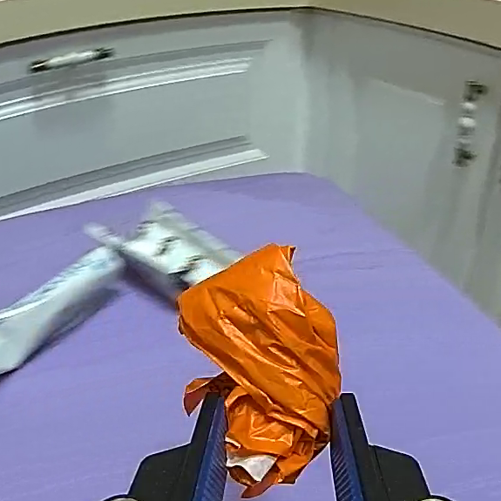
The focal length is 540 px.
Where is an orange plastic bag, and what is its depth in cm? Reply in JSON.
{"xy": [272, 339], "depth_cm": 12.7}
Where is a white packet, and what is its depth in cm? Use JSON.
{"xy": [16, 331], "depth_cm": 27.2}
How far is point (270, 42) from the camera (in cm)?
84.6
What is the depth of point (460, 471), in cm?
22.8
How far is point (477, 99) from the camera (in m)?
0.65
